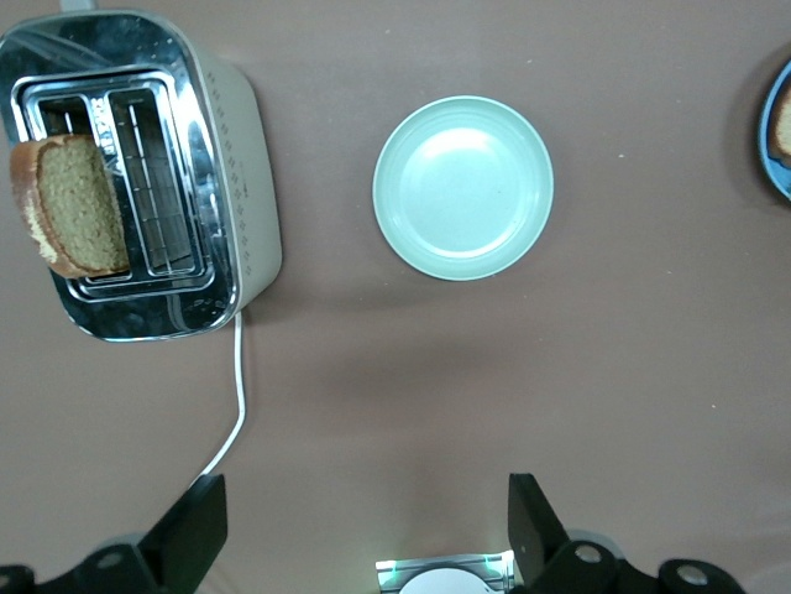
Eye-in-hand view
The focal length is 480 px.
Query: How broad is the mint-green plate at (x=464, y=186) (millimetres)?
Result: 199 mm
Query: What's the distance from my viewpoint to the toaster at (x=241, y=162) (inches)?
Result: 16.7 in
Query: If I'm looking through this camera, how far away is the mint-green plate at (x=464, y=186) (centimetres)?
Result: 54.4 cm
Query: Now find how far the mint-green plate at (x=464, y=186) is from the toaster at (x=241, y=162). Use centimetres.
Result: 24.5 cm
